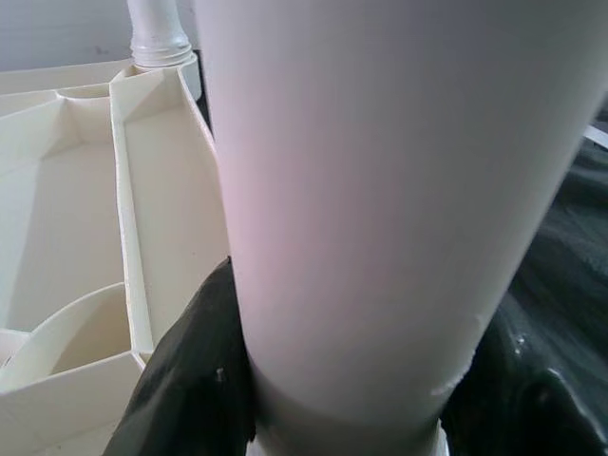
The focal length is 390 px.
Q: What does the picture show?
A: A large, smooth white tapered cylinder is seen up close between dark gripper fingers, with a cream plastic piece behind it.
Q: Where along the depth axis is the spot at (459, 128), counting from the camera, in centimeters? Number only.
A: 4.2
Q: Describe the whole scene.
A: A smooth white tapered cylinder fills the middle of the view, with dark gripper fingers on either side of its lower end. On the left is a cream plastic piece divided into sections by raised walls, with a white tube standing at its far corner. Dark, wrinkled, shiny material lies on the right.
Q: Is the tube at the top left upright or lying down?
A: Upright
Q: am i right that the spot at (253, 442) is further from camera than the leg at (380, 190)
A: Yes.
